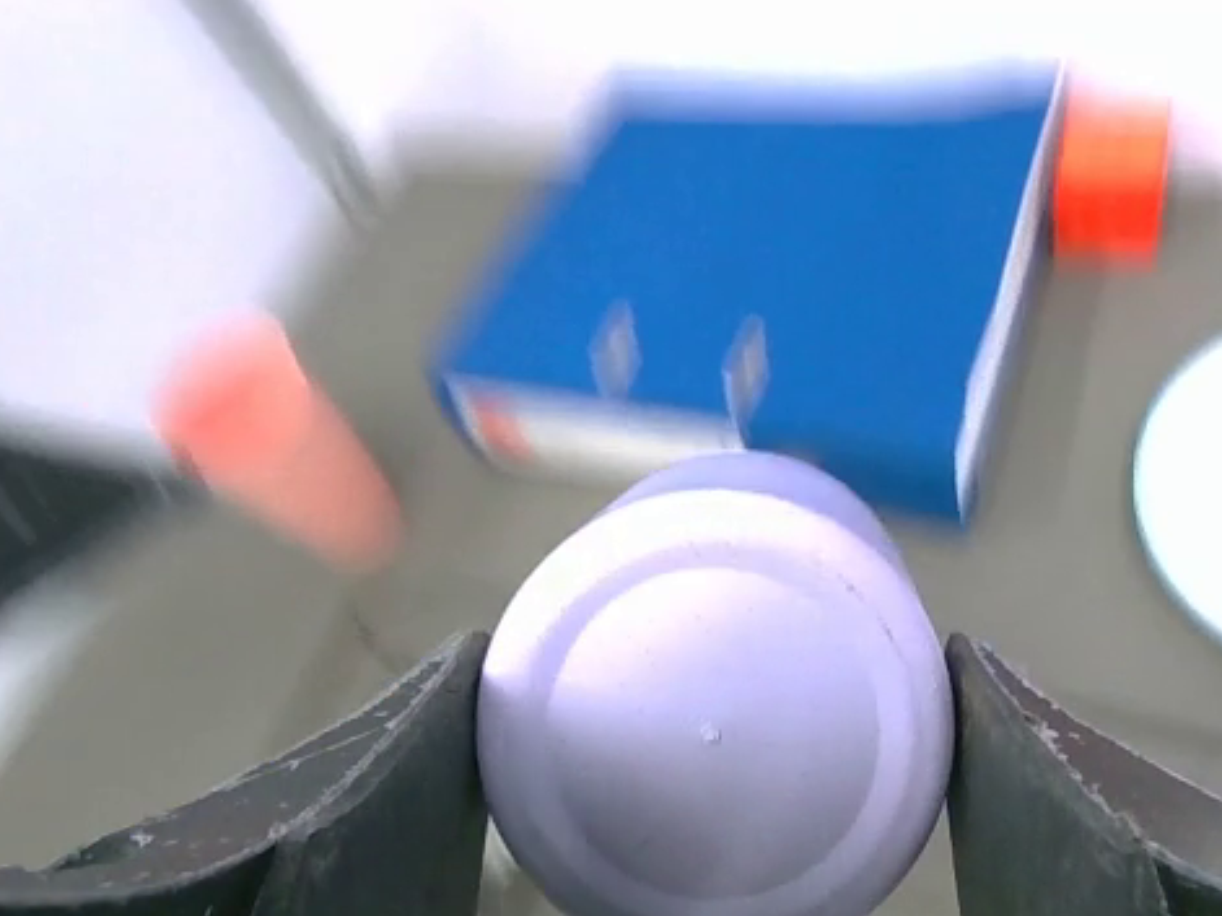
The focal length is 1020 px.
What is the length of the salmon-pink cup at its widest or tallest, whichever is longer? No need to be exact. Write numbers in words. fifteen centimetres
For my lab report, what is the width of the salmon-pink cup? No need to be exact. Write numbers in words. seven centimetres
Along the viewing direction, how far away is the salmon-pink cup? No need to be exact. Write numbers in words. fifty-nine centimetres
